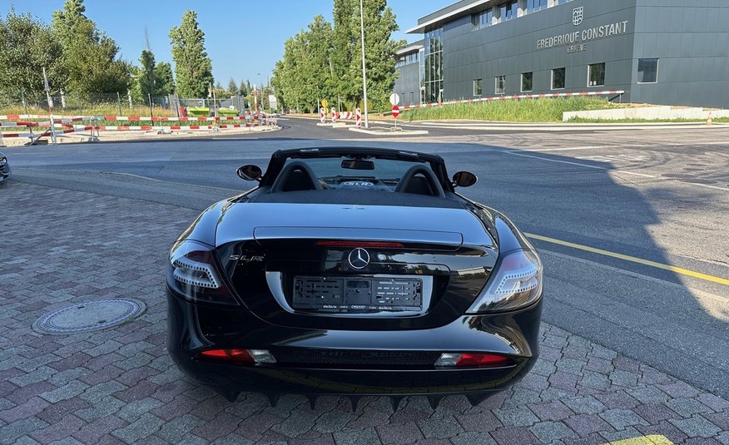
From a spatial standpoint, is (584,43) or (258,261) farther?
(584,43)

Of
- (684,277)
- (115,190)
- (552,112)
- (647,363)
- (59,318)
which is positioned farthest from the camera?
(552,112)

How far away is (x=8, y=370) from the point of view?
3.18 meters

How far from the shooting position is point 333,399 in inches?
111

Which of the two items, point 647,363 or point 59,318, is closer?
point 647,363

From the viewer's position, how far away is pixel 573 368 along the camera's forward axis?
3170mm

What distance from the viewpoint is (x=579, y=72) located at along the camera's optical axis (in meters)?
41.1

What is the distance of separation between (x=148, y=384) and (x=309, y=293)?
55.5 inches

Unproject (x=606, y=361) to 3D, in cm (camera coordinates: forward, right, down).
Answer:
(326, 151, 87)

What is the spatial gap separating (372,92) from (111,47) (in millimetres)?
25730

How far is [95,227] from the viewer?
7090 mm

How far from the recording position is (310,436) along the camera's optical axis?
2.52 metres

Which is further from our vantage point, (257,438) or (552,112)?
(552,112)

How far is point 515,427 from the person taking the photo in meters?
2.58

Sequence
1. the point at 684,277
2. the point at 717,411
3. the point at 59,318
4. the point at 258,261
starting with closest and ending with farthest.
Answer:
the point at 258,261 < the point at 717,411 < the point at 59,318 < the point at 684,277

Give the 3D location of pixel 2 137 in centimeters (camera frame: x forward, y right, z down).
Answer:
(2327, -1616, -379)

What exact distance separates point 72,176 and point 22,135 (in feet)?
49.7

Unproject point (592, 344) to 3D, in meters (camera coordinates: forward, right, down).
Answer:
(3.50, 1.53, 0.82)

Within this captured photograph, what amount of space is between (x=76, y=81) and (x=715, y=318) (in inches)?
1918

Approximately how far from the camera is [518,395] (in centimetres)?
289

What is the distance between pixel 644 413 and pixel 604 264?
2847 mm

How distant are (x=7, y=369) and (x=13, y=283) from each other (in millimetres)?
1977

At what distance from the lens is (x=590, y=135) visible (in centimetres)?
2356
